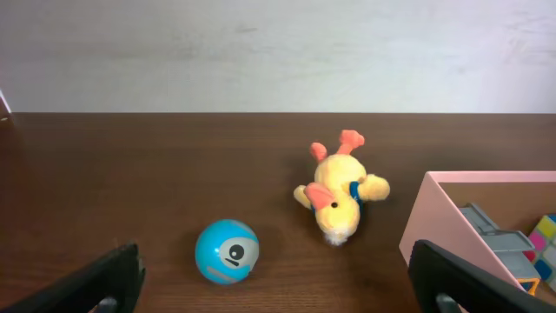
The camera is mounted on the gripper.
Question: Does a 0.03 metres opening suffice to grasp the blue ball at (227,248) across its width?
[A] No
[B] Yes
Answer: [A]

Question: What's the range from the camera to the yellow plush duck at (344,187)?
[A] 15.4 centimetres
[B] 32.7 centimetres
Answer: [B]

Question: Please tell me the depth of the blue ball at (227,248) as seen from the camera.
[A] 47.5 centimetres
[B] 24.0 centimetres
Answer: [B]

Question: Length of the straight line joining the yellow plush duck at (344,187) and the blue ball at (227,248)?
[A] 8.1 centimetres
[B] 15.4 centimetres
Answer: [B]

